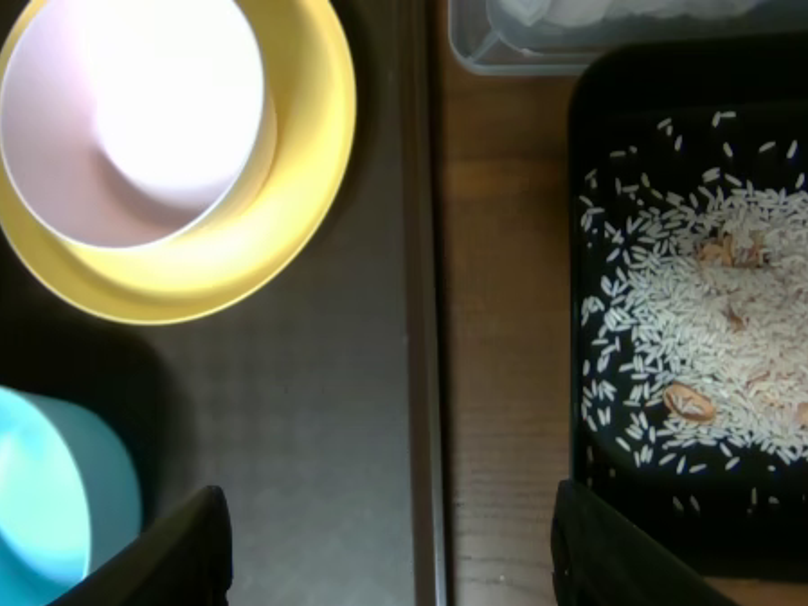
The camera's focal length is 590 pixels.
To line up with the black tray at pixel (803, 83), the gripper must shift right.
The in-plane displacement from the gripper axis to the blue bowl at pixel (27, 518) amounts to 17 centimeters to the left and 14 centimeters down.
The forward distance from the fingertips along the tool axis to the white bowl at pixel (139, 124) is 22 centimeters.
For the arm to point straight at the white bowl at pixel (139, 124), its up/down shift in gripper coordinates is 4 centimeters up.
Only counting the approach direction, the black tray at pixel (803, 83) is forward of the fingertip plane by 17 centimeters.
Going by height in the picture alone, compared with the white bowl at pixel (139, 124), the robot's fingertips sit lower.
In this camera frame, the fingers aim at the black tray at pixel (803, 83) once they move up.
